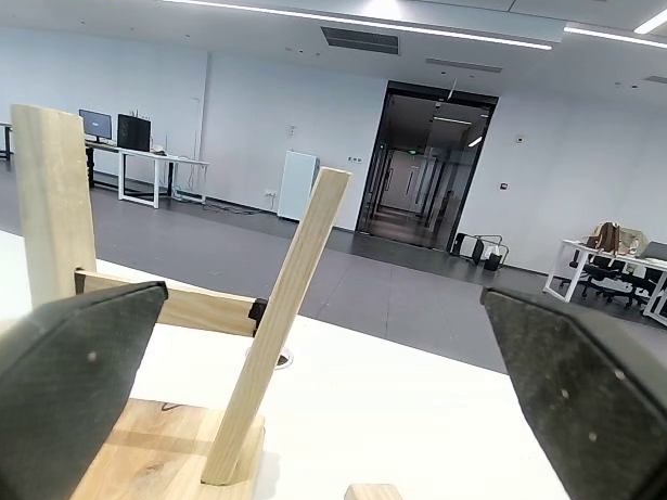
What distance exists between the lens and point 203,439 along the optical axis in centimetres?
22.9

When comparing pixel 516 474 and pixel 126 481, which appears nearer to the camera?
pixel 126 481

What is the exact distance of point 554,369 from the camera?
0.07 m

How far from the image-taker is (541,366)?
0.225 feet

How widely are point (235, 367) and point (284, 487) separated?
15.4 centimetres

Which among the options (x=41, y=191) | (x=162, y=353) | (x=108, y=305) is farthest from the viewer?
(x=162, y=353)

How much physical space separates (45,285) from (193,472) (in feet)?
0.48

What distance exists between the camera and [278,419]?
0.30 m

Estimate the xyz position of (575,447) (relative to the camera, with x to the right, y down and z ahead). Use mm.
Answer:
(45, 37, 59)

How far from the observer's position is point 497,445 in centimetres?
32.3

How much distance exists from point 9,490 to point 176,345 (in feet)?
1.21

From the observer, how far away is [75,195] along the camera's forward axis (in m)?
0.20

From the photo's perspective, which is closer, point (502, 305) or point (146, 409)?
point (502, 305)

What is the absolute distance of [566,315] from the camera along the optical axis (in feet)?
0.21

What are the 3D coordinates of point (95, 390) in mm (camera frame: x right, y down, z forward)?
(-47, 28, 63)

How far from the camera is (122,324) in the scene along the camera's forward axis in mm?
71

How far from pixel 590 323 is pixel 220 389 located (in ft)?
1.08

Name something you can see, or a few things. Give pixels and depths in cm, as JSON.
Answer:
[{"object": "standing legs", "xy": [273, 337], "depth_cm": 19.8}]
